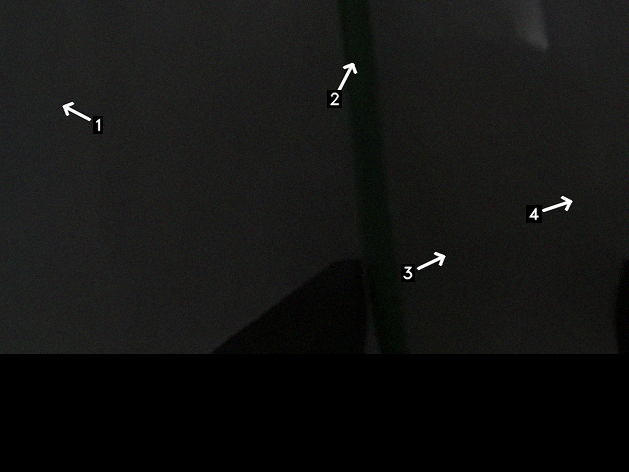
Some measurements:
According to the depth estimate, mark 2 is 3.9 in from the camera.
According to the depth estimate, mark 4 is 3.7 in from the camera.
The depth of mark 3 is 4.0 in.
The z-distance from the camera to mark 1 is 4.0 in.
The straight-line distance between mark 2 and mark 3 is 1.2 in.
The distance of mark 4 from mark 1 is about 2.8 in.
